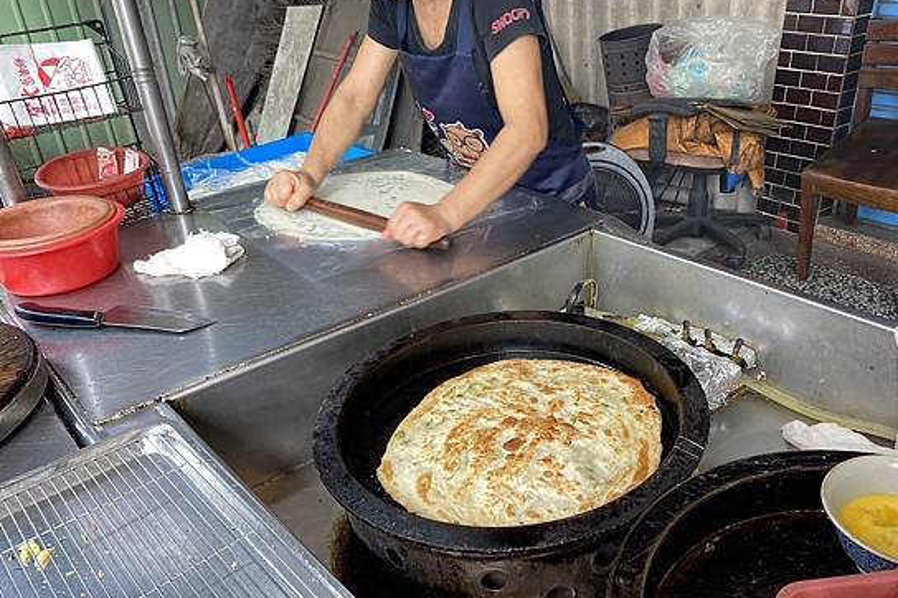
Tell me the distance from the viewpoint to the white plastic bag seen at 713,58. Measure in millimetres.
Around 3230 mm.
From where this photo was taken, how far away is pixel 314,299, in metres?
Around 1.458 m.
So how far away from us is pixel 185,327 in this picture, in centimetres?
Around 138.5 cm.
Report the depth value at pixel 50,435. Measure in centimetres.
Around 121.2 cm.
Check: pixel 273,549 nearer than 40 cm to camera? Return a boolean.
False
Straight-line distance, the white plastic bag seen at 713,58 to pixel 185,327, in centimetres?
Around 233.3 cm.
